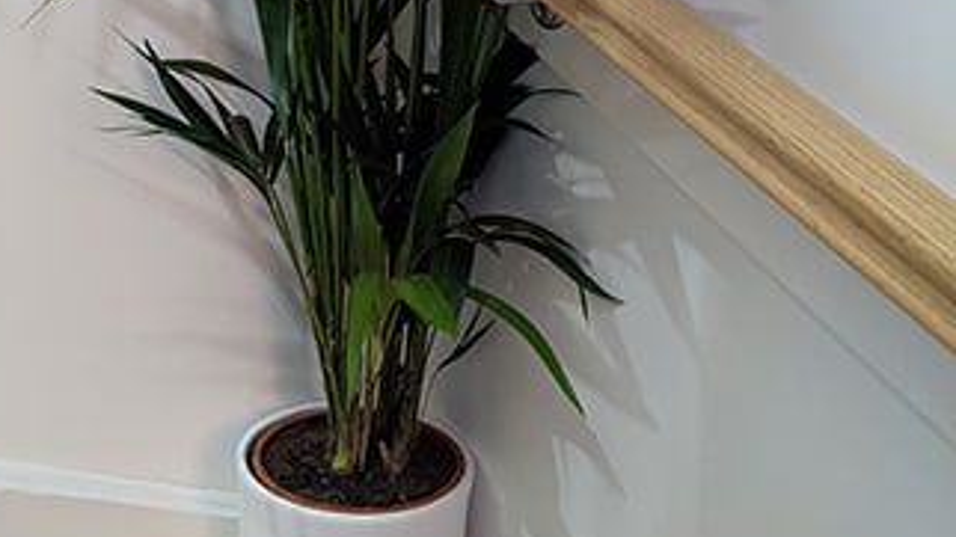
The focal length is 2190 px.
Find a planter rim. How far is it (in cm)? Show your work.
Position in the image: (336, 508)
Endpoints: (239, 455), (464, 485)
Size in the image = √((464 - 239)² + (485 - 455)²) = 227 px
Real size ≈ 23.1 cm
Depth = focal length · real size / size in the image = 2190 · 23.1 / 227 = 222.9 cm
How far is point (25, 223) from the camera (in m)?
2.27
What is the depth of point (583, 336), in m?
2.04
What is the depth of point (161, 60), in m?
2.24
